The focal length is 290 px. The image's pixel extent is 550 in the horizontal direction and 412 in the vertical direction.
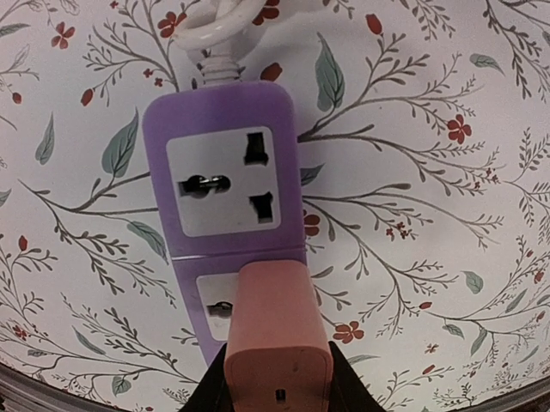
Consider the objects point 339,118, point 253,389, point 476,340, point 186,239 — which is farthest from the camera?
point 476,340

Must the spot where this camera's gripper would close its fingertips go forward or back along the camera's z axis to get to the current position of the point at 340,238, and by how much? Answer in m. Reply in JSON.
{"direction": "forward", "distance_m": 0.040}

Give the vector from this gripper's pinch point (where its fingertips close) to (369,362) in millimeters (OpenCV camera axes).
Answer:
(58, 49, 71)

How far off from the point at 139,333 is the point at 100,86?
0.14 m

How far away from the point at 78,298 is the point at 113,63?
5.19 inches

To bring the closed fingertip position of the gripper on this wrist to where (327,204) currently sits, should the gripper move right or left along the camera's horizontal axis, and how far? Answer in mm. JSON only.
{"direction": "right", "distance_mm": 21}

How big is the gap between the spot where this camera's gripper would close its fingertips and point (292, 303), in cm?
3.1

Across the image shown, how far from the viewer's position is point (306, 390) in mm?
66

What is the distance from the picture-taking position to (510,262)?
14.5cm

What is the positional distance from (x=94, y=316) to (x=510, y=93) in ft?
0.88

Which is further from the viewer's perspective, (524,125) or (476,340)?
(476,340)

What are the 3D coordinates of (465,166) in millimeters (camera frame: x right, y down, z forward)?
(93, -18, 124)

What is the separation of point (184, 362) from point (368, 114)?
0.564 ft

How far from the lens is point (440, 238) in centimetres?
13.6

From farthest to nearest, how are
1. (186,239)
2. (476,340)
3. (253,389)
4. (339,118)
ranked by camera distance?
(476,340) > (339,118) > (186,239) > (253,389)

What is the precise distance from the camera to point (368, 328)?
0.15 m

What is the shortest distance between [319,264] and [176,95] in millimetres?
98

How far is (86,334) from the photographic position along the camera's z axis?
0.15 meters

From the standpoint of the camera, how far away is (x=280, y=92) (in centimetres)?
8.2

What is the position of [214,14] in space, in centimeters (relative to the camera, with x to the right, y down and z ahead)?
(-2.5, -7.7, 10.0)

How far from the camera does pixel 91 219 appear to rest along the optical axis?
0.13m

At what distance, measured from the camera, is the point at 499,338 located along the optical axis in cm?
17.0

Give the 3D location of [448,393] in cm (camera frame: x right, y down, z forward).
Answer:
(15.0, 16.5, 18.9)

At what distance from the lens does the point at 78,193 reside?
122 mm

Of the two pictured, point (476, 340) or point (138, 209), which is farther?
point (476, 340)

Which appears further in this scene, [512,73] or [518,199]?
[518,199]

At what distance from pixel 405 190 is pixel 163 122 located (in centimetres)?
10.5
